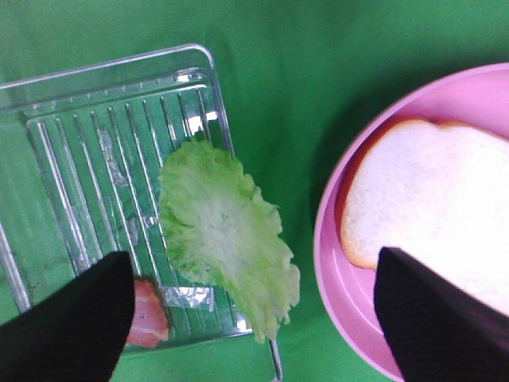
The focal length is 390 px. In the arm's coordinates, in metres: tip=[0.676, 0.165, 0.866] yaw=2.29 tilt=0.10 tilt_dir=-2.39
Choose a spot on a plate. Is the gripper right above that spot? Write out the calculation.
Plate: pixel (472, 95)
Where the gripper would land: (250, 206)
Error right in the image ≈ 0.124 m
Error up in the image ≈ 0.049 m
Image right, in the arm's axes = (cos(yaw), sin(yaw)) = (cos(2.29), sin(2.29)) = (-0.659, 0.752)
Image up, in the arm's axes = (-sin(yaw), cos(yaw)) = (-0.752, -0.659)
Move = error right · image right + error up · image up = 0.124 · (-0.659, 0.752) + 0.049 · (-0.752, -0.659) = (-0.119, 0.061) m
New position = tip + move = (0.676, 0.165) + (-0.119, 0.061) = (0.557, 0.226) m
Distance to move = √((-0.119)² + 0.061²) = 0.134 m
Lined up (within 0.02 m)? 0.134 ≥ 0.02, so no
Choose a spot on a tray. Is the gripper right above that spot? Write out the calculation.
Tray: pixel (89, 134)
Where the gripper would land: (250, 206)
Error right in the image ≈ -0.100 m
Error up in the image ≈ 0.020 m
Image right, in the arm's axes = (cos(yaw), sin(yaw)) = (cos(2.29), sin(2.29)) = (-0.659, 0.752)
Image up, in the arm's axes = (-sin(yaw), cos(yaw)) = (-0.752, -0.659)
Move = error right · image right + error up · image up = -0.100 · (-0.659, 0.752) + 0.020 · (-0.752, -0.659) = (0.051, -0.088) m
New position = tip + move = (0.676, 0.165) + (0.051, -0.088) = (0.727, 0.077) m
Distance to move = √(0.051² + (-0.088)²) = 0.102 m
Lined up (within 0.02 m)? 0.102 ≥ 0.02, so no
